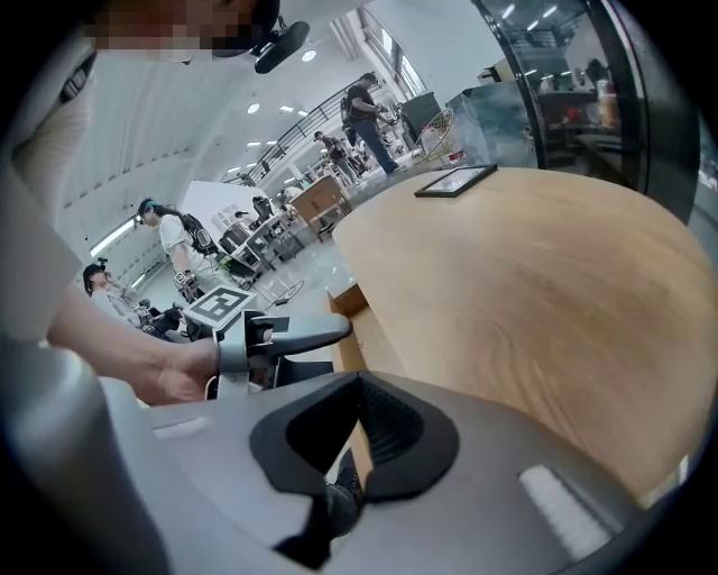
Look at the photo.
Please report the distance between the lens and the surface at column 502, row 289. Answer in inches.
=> around 5.5 in
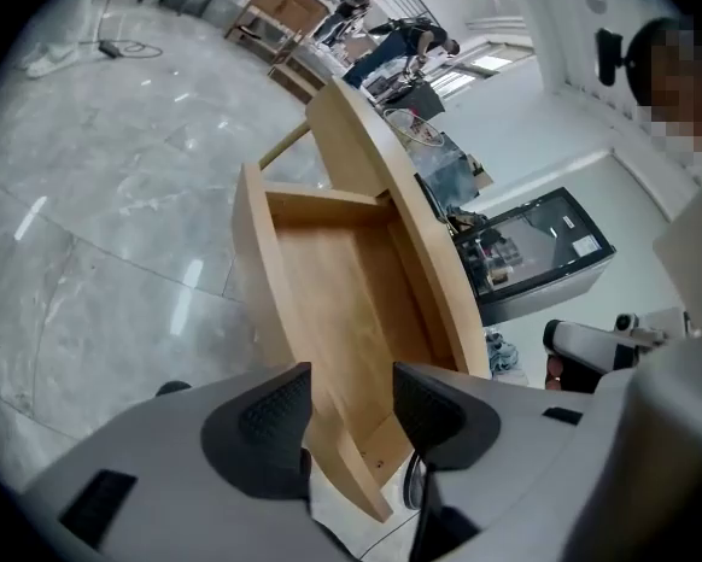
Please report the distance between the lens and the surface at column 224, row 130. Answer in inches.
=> around 21.1 in
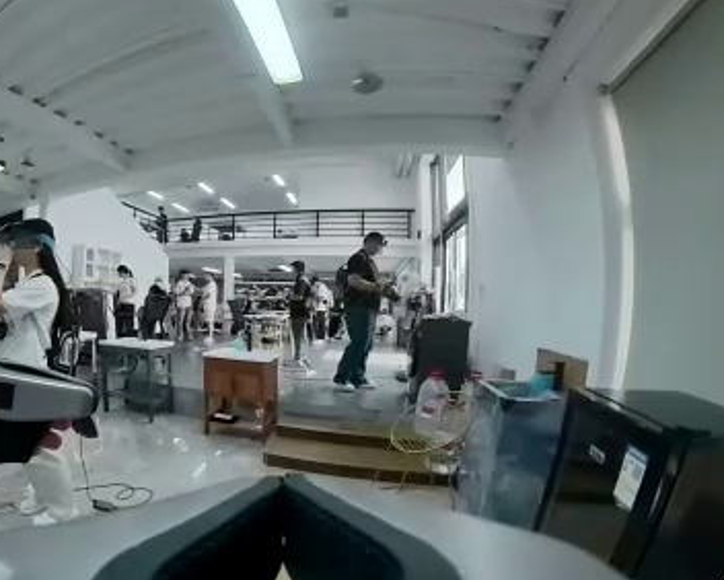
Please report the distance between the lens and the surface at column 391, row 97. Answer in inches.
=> around 93.7 in
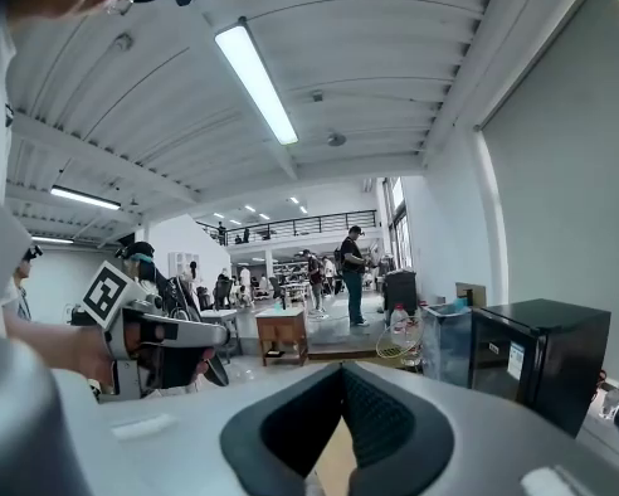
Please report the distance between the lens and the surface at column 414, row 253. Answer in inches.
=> around 134.2 in
